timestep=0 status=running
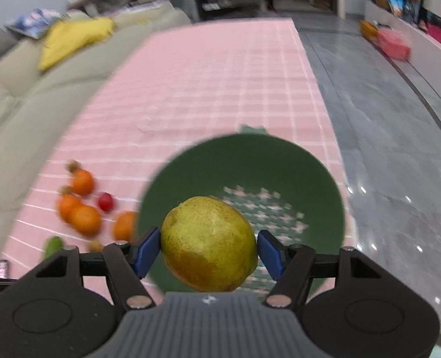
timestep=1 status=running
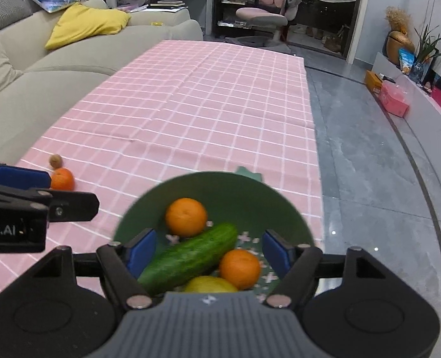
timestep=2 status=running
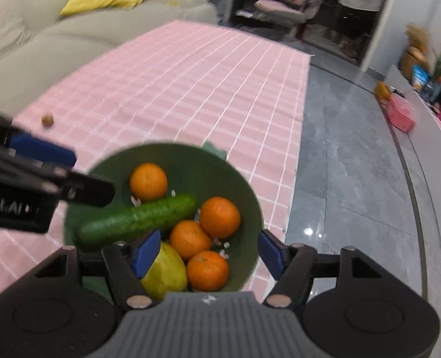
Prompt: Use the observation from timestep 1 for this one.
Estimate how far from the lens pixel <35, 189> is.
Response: 10.5 cm

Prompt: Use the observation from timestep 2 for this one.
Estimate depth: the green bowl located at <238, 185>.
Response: 25.7 cm

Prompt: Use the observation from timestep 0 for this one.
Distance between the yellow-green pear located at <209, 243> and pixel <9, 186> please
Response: 61.0 cm

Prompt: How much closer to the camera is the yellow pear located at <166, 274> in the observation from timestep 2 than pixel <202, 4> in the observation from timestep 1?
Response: 194.9 cm

